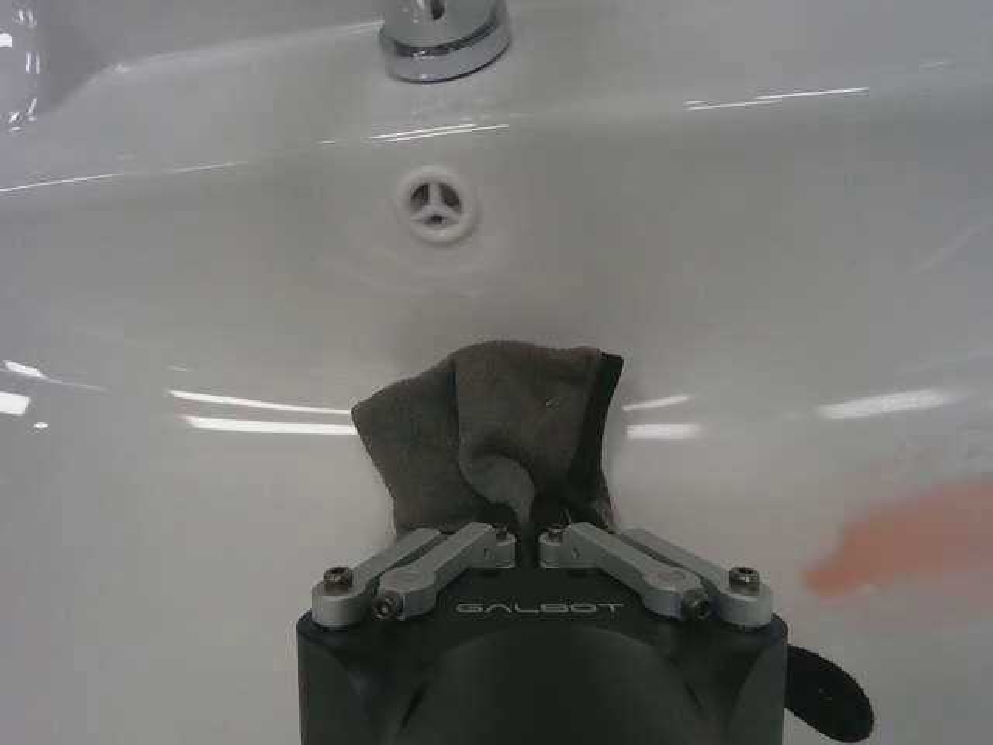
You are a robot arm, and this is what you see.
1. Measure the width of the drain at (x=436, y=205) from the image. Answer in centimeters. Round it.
Something like 3 cm.
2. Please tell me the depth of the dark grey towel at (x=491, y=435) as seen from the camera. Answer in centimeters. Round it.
That's 21 cm.
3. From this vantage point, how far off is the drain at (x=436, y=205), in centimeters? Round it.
Estimated at 21 cm.
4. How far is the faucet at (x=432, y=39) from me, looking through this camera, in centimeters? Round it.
About 22 cm from the camera.
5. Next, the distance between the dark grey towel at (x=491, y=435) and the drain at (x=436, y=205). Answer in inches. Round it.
My estimate is 3 in.
